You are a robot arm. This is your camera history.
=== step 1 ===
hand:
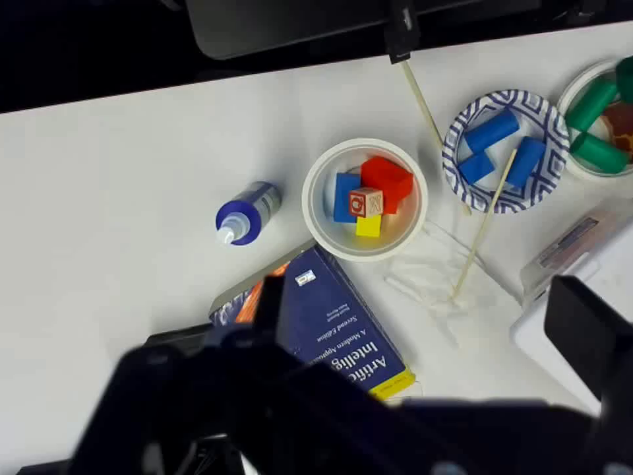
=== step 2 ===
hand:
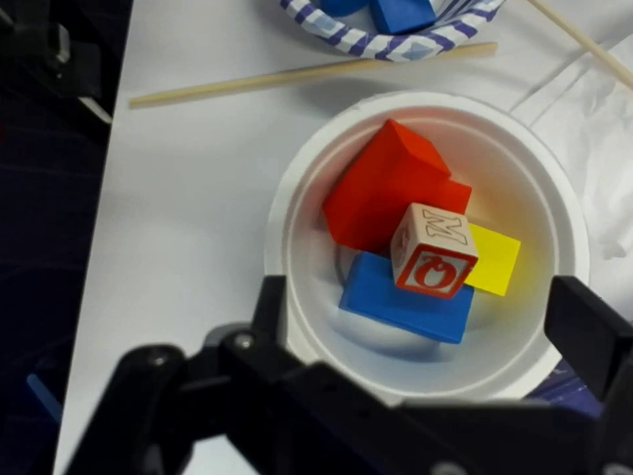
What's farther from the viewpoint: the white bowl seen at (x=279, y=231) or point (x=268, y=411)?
the white bowl seen at (x=279, y=231)

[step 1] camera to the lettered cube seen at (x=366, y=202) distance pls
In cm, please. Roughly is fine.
59 centimeters

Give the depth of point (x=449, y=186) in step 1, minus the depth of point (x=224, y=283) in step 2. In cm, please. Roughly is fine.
37 centimeters

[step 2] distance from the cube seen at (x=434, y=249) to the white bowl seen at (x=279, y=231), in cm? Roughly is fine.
7 centimeters

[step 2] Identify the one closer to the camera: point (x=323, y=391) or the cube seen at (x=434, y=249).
point (x=323, y=391)

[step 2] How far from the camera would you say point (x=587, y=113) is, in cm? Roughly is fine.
30 centimeters

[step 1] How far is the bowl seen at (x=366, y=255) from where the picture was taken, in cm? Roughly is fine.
62 centimeters

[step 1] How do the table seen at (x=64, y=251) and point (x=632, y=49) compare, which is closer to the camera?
point (x=632, y=49)

